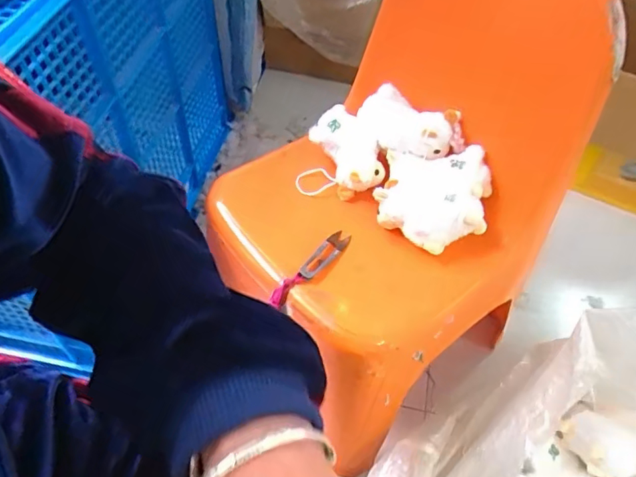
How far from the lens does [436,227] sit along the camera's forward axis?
1.939ft

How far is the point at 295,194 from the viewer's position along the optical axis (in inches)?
27.09

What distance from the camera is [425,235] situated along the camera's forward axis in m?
0.599

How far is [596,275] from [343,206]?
0.805 meters

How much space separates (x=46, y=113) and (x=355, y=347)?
1.200ft

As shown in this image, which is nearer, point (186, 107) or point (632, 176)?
point (186, 107)

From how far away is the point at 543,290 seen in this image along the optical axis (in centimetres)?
126.2

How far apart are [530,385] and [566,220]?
621mm

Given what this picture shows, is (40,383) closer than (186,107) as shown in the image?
Yes

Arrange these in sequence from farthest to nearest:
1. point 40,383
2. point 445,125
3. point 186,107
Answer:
point 186,107
point 445,125
point 40,383

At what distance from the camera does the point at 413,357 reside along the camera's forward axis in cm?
57.1

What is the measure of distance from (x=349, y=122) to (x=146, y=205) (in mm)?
417

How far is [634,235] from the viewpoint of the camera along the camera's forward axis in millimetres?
1100

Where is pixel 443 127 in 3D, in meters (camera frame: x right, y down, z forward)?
(0.154, -0.136, 0.631)

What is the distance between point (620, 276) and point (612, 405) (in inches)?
23.35

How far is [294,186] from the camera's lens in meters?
0.689

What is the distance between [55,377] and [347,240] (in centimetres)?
36.0

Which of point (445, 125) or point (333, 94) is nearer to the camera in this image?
point (445, 125)

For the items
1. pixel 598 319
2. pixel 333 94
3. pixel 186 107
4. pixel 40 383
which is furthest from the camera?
pixel 333 94

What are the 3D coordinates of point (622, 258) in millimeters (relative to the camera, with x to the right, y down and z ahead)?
(674, 44, 1141)

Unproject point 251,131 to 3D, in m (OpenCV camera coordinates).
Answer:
(-0.146, -0.235, 1.130)

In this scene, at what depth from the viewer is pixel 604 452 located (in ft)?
2.032

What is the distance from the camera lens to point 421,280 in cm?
58.6
